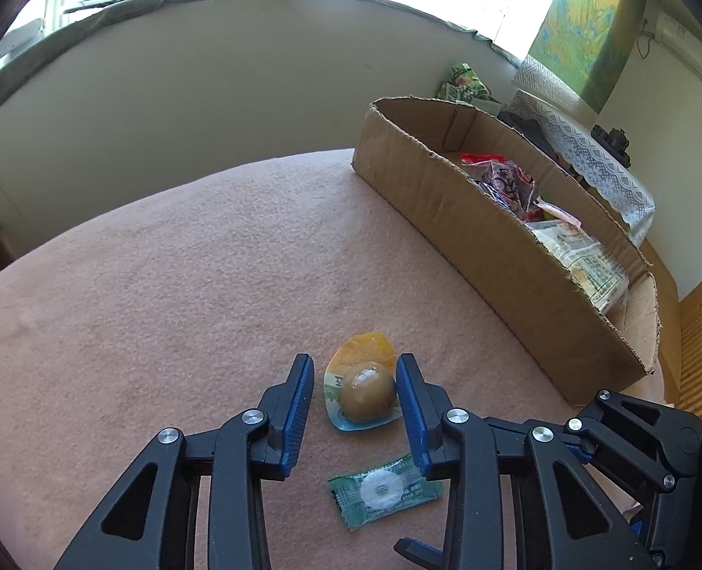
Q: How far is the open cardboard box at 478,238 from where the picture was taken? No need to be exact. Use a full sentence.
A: The depth of the open cardboard box at 478,238 is 152mm.
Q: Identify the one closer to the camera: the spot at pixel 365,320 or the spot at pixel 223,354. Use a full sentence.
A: Between the spot at pixel 223,354 and the spot at pixel 365,320, the nearer to the camera turns out to be the spot at pixel 223,354.
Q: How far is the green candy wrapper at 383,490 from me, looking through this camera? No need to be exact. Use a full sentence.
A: The depth of the green candy wrapper at 383,490 is 99mm.
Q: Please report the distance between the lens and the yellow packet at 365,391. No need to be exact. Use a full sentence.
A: Along the camera's viewing axis, the yellow packet at 365,391 is 112mm out.
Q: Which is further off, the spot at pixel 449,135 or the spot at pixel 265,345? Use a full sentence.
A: Between the spot at pixel 265,345 and the spot at pixel 449,135, the one that lies farther from the camera is the spot at pixel 449,135.
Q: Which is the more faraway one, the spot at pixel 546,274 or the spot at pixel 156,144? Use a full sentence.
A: As for the spot at pixel 546,274 and the spot at pixel 156,144, the farther away is the spot at pixel 156,144.
